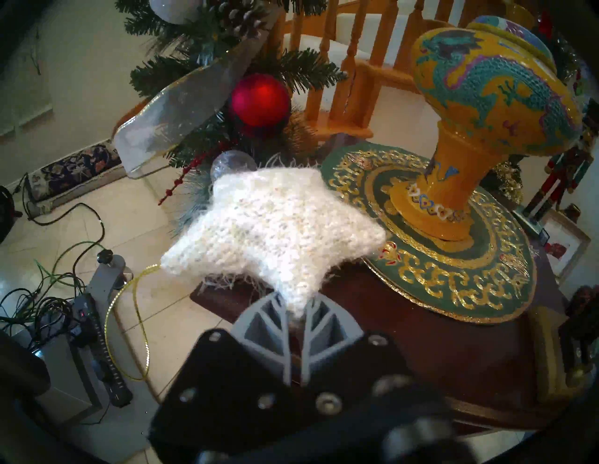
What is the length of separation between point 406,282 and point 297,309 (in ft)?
0.311

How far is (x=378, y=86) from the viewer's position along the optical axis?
646 millimetres

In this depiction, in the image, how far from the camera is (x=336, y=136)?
1.090 feet

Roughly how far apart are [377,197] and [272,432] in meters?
0.217

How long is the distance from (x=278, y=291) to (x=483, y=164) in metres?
0.185

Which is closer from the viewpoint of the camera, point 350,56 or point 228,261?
point 228,261

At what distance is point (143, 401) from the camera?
494 mm

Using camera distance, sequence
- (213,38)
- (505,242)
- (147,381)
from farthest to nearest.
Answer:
(147,381) > (505,242) > (213,38)

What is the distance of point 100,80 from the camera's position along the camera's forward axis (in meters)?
1.027

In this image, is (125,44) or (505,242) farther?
(125,44)

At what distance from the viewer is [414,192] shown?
21.5cm

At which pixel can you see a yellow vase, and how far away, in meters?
(493, 96), 0.103 meters

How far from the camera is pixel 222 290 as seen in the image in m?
0.140

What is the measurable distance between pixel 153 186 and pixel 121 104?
620mm

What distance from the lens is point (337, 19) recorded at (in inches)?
48.98

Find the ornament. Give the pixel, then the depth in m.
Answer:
[271,226], 0.123 m

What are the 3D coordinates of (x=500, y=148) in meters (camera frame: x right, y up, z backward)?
(0.142, 0.056, -0.133)

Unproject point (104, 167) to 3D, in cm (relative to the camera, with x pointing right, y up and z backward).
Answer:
(-108.4, 35.6, -114.0)

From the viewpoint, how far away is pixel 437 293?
6.07 inches
